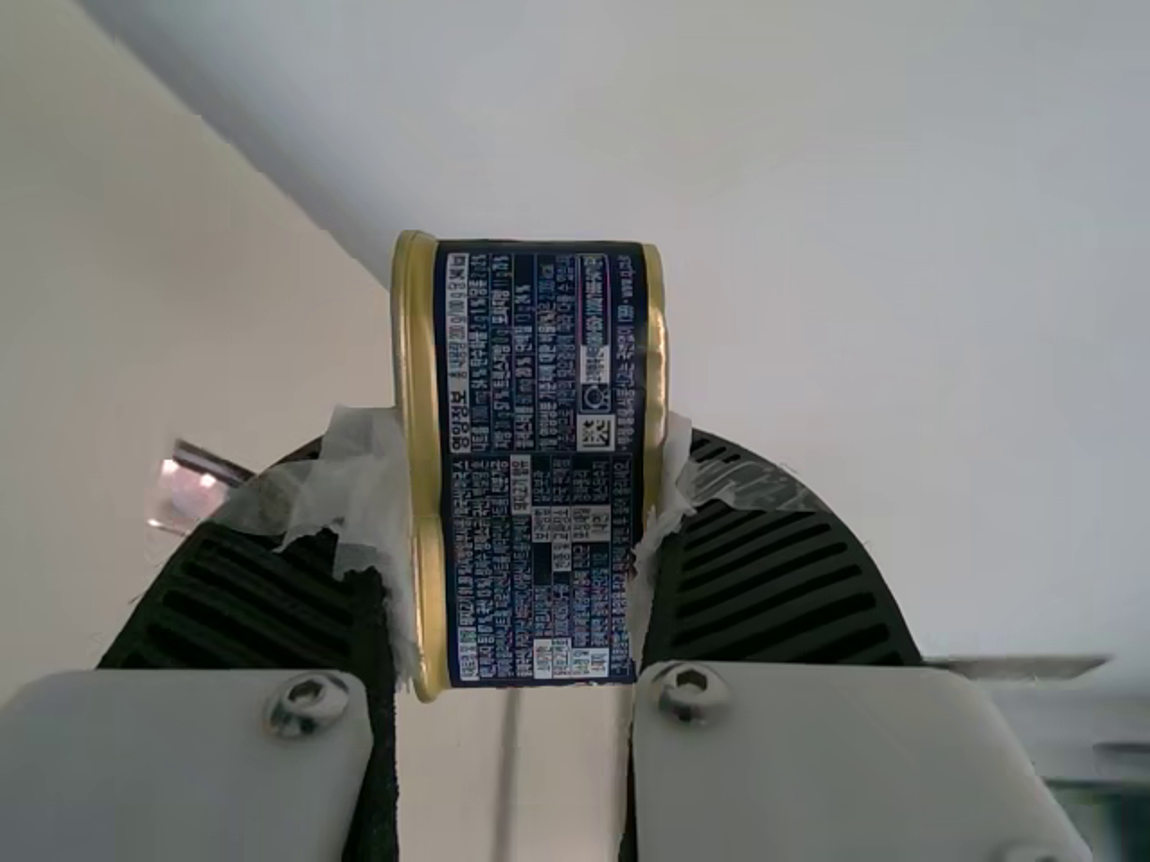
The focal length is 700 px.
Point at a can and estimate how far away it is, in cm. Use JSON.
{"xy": [529, 345], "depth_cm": 11.4}
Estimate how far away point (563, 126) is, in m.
0.521
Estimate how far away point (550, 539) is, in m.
0.119
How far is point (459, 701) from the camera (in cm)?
66.4
